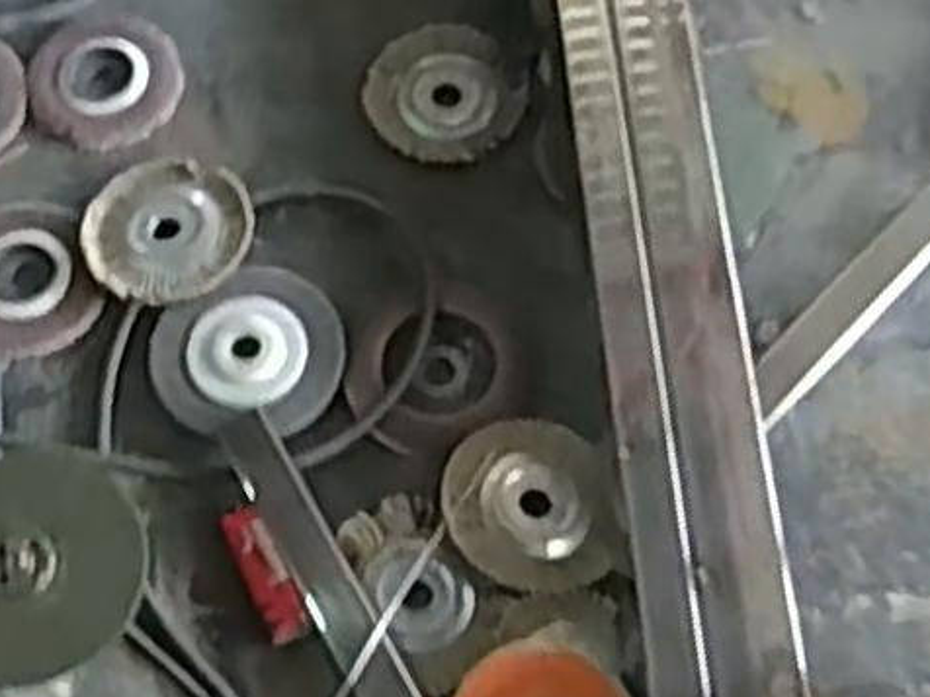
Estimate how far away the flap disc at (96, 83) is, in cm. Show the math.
Edge pixels: (26, 83), (184, 83)
True size ≈ 9.0 cm
Size in the image = 184 − 26 = 158 px
Focal length ≈ 1450 px
Distance = focal length × true size / size in the image = 1450 × 9.0 / 158 = 82.6 cm
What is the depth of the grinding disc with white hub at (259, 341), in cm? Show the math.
Edge pixels: (148, 350), (346, 350)
True size ≈ 10.2 cm
Size in the image = 346 − 148 = 198 px
Distance = focal length × true size / size in the image = 1450 × 10.2 / 198 = 74.7 cm
